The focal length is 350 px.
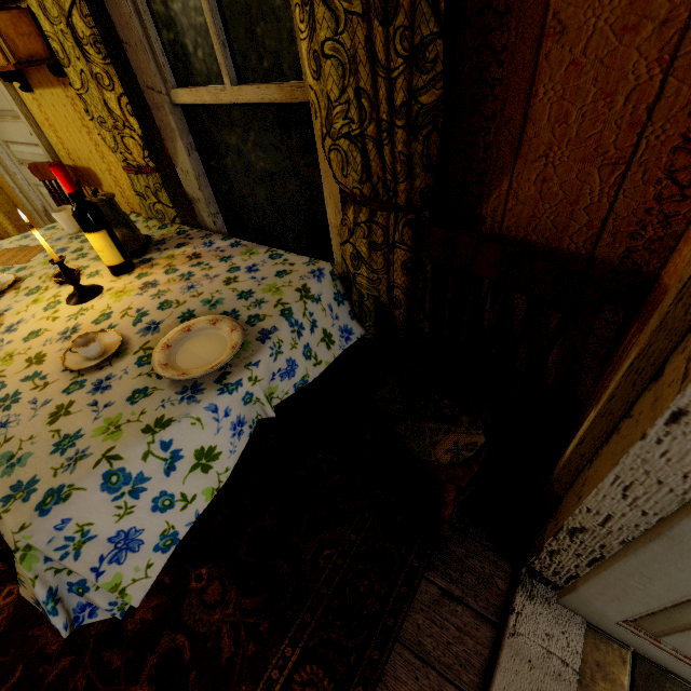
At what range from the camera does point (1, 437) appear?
0.99m

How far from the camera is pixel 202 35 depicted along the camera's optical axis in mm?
1359

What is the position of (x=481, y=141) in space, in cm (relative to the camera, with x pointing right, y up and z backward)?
(40, 60, -101)

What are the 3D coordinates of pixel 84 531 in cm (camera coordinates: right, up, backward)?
(-66, -47, -87)

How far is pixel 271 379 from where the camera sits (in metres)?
1.18

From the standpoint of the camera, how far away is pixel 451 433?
3.70ft

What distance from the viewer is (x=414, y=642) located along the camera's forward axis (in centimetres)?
123

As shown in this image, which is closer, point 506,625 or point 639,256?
point 639,256

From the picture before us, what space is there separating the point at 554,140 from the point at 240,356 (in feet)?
3.57

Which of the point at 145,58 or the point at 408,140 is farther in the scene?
the point at 145,58

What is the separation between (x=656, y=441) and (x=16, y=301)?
227 centimetres

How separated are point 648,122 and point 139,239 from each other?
197cm

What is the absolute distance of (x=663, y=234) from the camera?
92 cm

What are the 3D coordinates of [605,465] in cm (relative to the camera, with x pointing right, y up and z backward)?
(60, -28, -79)

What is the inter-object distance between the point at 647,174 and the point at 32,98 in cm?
334

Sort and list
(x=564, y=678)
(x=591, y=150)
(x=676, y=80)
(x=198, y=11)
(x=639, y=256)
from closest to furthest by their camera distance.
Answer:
(x=676, y=80)
(x=591, y=150)
(x=639, y=256)
(x=564, y=678)
(x=198, y=11)

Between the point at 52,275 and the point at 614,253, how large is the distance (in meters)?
2.33

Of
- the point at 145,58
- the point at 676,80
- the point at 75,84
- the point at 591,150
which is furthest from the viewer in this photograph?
the point at 75,84

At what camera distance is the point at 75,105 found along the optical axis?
2041 mm

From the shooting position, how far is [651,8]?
0.70 metres

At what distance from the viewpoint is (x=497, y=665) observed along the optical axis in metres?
1.15

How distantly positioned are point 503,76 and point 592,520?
1168 millimetres

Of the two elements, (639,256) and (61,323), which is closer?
(639,256)
